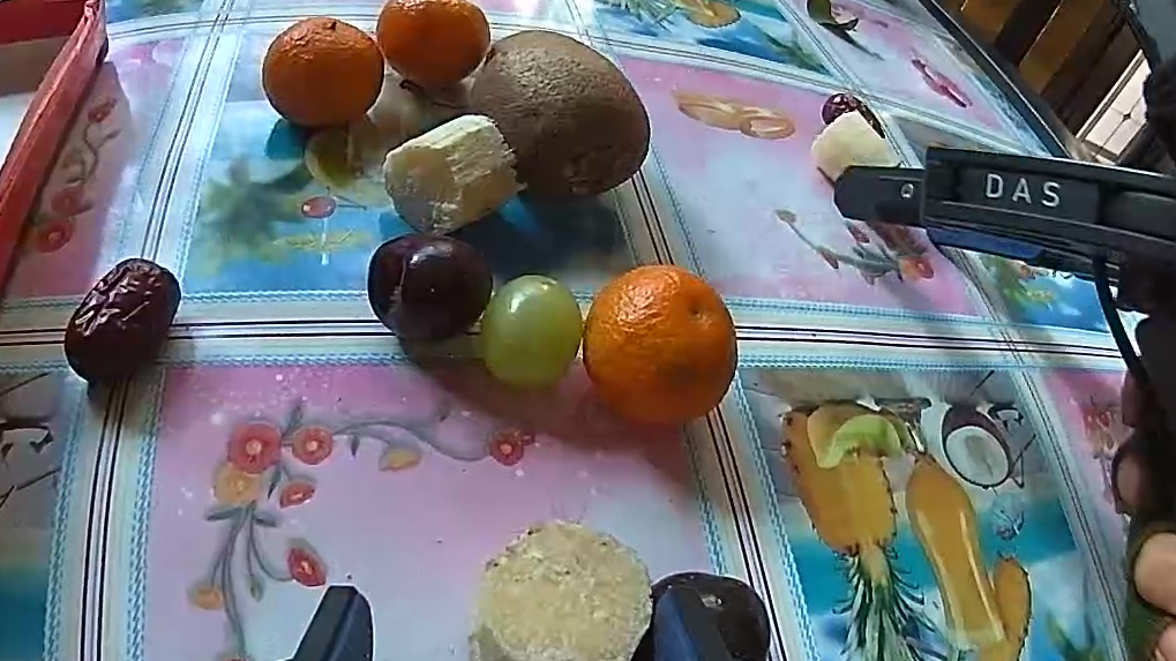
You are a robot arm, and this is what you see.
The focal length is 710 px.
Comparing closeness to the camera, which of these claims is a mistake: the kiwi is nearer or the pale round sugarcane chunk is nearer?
the kiwi is nearer
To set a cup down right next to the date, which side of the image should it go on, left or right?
left
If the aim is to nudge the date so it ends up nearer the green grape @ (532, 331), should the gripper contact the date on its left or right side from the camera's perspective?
left
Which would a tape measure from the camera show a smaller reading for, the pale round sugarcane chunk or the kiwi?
the pale round sugarcane chunk
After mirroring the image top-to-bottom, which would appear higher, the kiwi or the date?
the date
